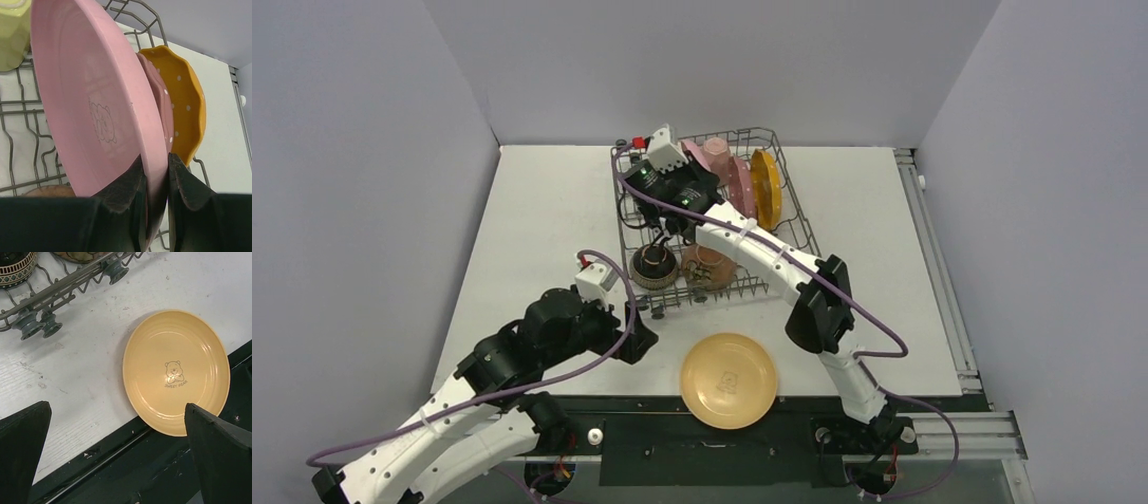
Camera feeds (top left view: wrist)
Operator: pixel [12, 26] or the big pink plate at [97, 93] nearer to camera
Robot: the big pink plate at [97, 93]
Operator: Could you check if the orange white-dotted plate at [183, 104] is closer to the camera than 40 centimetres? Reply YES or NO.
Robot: YES
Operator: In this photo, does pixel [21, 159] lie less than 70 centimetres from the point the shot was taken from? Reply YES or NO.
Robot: YES
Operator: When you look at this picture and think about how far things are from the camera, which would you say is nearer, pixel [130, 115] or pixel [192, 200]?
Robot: pixel [192, 200]
